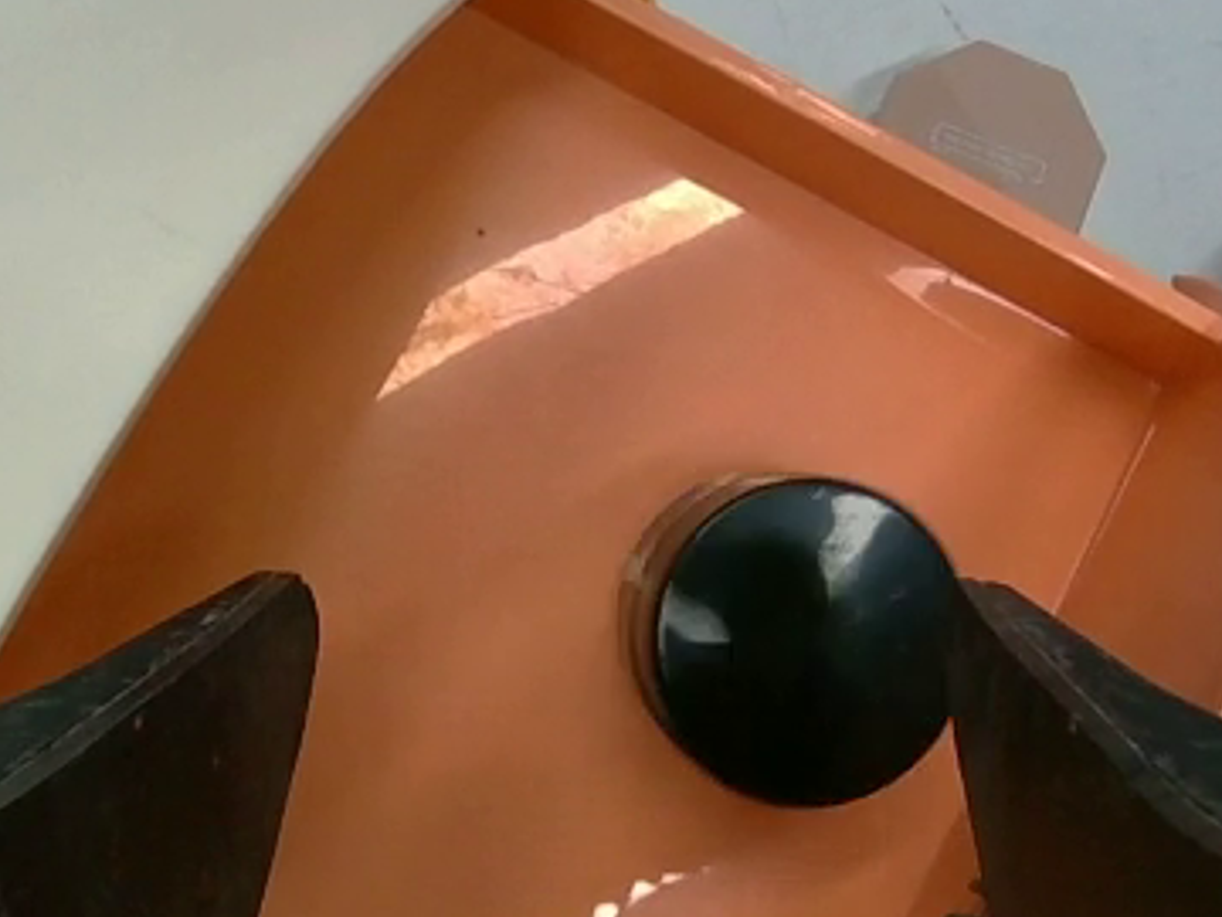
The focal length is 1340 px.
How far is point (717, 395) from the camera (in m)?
0.21
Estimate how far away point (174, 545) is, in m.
0.20
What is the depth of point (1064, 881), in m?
0.10
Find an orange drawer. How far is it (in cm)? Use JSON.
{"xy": [463, 483], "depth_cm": 20.9}
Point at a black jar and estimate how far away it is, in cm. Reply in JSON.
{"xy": [802, 640], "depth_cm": 18.2}
